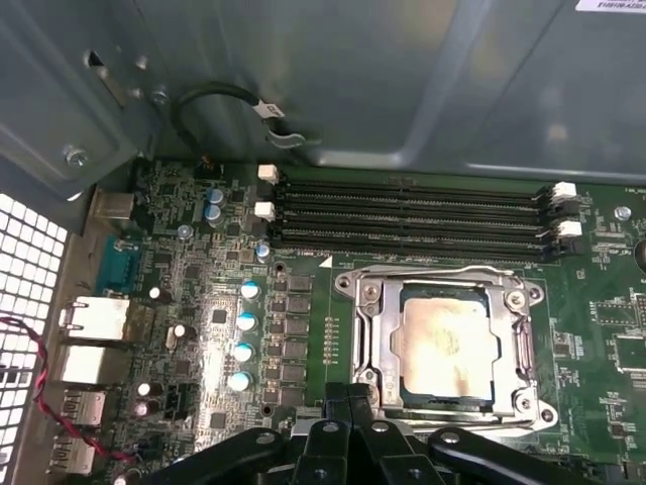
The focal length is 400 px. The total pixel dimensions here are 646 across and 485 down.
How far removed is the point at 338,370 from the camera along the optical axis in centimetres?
18.4

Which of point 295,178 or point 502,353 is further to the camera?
point 295,178

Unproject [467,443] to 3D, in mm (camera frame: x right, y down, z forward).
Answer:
(40, 53, 107)

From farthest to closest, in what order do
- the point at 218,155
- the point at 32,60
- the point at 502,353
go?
the point at 218,155, the point at 502,353, the point at 32,60

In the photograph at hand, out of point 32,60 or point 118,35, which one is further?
point 118,35

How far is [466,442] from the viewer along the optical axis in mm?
108

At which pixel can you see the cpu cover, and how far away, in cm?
[382, 327], 18.5 cm

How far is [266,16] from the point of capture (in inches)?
5.18

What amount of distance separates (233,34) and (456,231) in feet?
0.444

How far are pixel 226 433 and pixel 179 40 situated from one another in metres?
0.160

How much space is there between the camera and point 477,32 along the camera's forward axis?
130mm

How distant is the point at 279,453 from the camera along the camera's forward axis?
105 millimetres

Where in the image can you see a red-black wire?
(41, 376)

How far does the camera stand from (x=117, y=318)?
6.35 inches

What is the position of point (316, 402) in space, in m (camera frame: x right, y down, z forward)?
(-0.002, 0.070, 0.179)

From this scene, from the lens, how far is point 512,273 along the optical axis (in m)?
0.195

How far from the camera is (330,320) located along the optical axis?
190 millimetres

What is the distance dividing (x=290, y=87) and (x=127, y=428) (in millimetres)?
162
